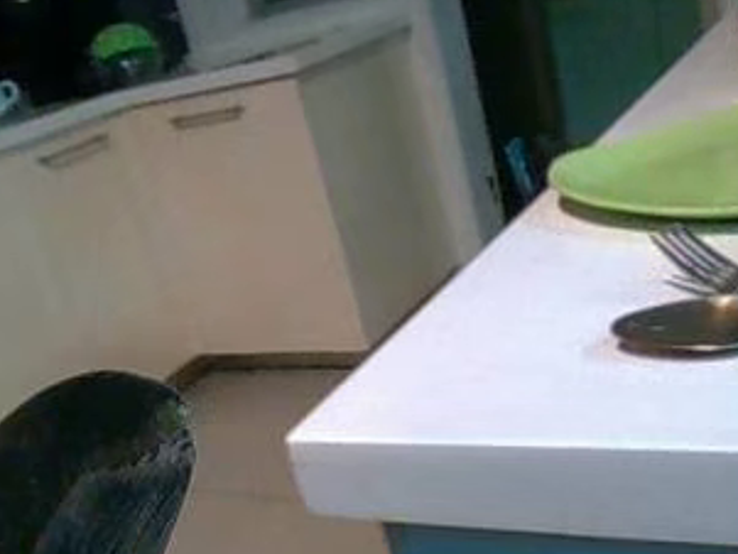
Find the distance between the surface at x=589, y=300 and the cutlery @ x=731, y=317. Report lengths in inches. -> 2.9in
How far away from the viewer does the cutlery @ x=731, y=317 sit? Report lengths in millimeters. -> 356mm
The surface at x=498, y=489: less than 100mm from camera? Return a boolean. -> False
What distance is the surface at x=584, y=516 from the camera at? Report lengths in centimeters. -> 31.0cm
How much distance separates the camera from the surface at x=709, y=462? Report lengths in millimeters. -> 284mm
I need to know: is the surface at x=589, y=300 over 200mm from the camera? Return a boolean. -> True
